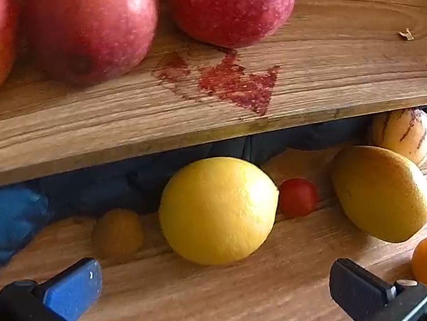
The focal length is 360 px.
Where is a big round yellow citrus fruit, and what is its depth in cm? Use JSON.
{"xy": [219, 210], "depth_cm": 16.8}
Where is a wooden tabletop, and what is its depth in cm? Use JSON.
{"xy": [222, 318], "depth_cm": 18.2}
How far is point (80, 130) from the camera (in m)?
0.154
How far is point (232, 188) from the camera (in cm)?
17.0
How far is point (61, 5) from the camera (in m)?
0.129
